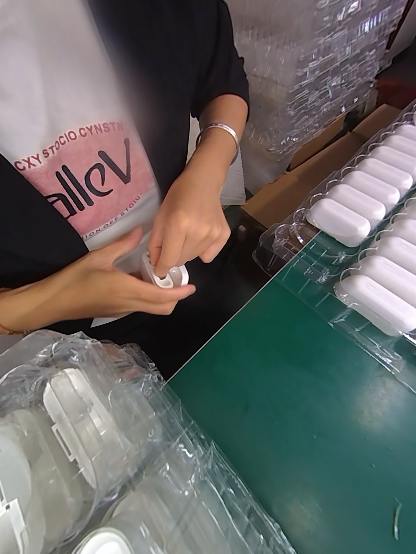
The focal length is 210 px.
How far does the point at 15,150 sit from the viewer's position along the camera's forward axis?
0.473 feet

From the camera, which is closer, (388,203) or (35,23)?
(35,23)

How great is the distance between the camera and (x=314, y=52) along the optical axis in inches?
21.57

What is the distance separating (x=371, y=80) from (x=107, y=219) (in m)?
1.22

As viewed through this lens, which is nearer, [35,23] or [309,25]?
[35,23]

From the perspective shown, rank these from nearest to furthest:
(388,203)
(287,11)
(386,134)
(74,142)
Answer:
(74,142), (388,203), (386,134), (287,11)

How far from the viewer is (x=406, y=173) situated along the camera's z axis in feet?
0.80

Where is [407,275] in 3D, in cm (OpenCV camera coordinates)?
(17.8, -0.1, 18.9)

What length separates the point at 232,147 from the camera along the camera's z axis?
28.1 cm

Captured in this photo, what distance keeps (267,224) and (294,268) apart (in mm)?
480

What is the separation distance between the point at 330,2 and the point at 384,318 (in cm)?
72.4

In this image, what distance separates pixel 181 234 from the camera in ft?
0.66

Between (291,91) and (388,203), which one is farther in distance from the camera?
(291,91)

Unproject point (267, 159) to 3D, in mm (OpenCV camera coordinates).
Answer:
(255, -505, 909)

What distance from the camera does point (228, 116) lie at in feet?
0.95

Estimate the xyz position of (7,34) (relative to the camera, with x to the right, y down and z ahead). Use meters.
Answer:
(-0.109, -0.131, 0.115)

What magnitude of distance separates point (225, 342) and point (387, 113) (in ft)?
3.92

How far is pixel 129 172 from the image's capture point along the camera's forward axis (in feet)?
0.71

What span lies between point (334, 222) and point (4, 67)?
11.11 inches

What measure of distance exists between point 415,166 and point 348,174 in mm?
75

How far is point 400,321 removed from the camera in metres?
0.17

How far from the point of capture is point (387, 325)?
0.18 m

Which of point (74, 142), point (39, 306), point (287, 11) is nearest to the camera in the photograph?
point (74, 142)
